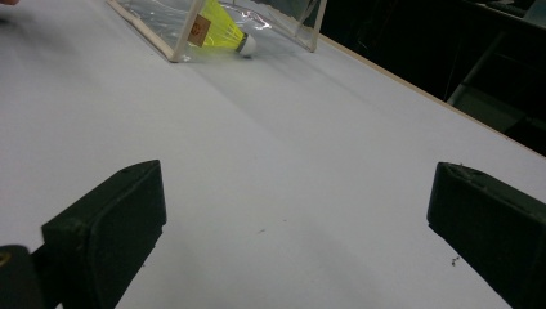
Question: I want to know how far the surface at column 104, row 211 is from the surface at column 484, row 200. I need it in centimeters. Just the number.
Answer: 9.2

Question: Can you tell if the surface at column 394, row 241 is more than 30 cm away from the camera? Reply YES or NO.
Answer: NO

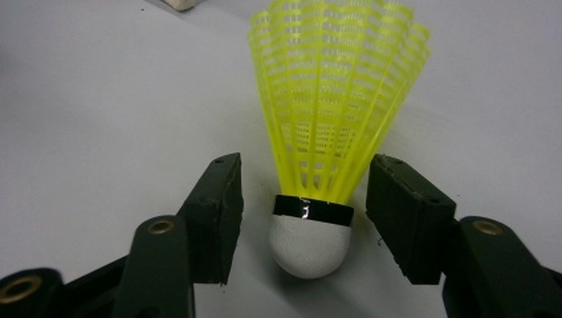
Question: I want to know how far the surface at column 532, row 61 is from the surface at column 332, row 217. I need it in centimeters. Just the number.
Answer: 13.9

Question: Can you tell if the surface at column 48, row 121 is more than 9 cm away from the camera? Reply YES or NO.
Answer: YES

